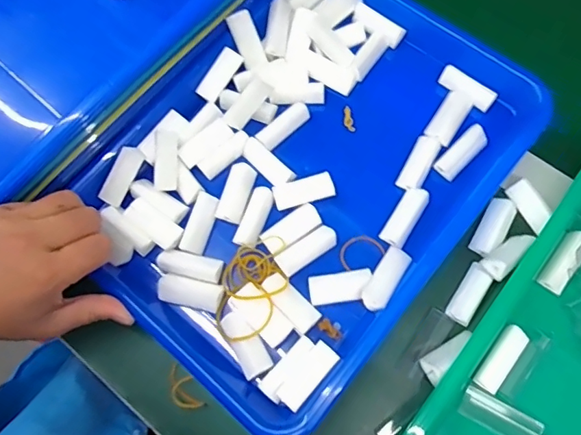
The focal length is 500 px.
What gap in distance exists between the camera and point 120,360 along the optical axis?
1.234 feet

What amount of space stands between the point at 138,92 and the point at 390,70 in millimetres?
207

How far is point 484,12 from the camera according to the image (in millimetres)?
572

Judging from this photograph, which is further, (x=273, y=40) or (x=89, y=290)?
(x=273, y=40)

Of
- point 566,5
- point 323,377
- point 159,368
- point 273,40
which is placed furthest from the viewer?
point 566,5

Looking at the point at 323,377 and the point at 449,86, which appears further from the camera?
the point at 449,86

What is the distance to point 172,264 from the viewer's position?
373mm

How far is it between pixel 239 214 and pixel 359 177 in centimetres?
9.8

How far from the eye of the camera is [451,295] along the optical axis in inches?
14.47

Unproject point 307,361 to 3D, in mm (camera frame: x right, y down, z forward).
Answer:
(11, 97, 342)

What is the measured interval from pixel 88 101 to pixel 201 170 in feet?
0.31

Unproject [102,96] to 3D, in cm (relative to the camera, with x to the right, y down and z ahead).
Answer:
(-13.6, -8.8, 36.4)

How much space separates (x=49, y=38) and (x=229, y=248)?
0.765 feet

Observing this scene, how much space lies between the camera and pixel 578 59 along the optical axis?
0.57 m

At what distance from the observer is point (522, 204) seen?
1.220ft

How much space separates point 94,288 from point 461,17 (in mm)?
495

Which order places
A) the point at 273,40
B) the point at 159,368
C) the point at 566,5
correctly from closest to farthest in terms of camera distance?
the point at 159,368, the point at 273,40, the point at 566,5

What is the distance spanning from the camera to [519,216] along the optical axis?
37.7 cm

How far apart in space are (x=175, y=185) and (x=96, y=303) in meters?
0.10

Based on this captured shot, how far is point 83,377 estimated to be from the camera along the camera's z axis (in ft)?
1.19

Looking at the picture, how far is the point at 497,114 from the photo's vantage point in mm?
405

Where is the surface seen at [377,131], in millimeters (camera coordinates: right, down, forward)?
(71, -70, 402)

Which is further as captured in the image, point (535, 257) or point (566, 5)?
point (566, 5)
